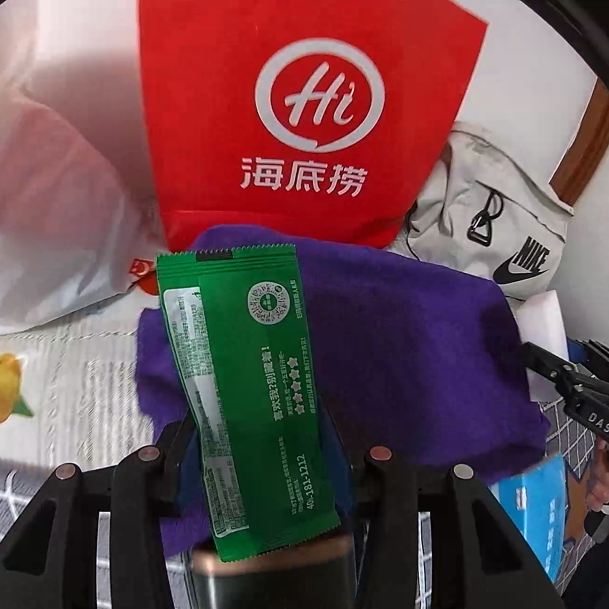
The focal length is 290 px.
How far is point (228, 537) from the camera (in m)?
0.088
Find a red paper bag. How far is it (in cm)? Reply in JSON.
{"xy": [292, 117], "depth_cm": 14.9}
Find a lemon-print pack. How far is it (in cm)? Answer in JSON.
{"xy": [34, 389], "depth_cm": 17.3}
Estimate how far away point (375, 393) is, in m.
0.205
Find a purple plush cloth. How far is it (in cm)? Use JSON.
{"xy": [409, 356], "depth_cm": 22.5}
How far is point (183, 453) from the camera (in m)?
0.079
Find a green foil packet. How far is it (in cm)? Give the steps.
Pixel: (248, 389)
Edge pixels: (190, 410), (314, 383)
Size in the image = √((314 − 190)² + (410 − 383)²) = 127 px
Real size ≈ 4.6 cm
Depth = focal length × real size ÷ size in the image = 290 × 4.6 ÷ 127 = 10.5 cm
